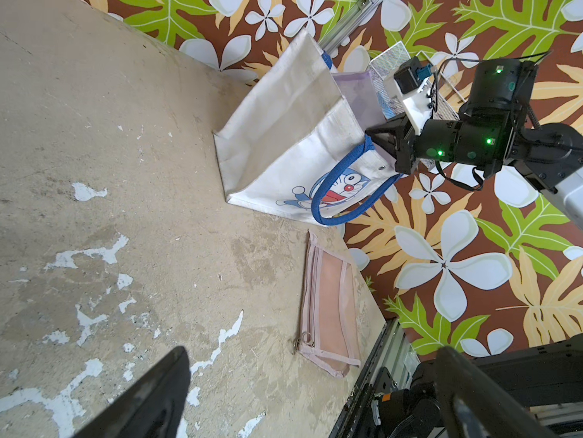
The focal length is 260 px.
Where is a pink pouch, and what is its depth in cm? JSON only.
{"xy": [329, 339], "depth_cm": 42.4}
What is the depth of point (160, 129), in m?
0.39
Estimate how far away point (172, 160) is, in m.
0.38
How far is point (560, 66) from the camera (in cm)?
53.4
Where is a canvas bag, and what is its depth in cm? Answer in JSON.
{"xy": [293, 129], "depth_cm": 39.3}
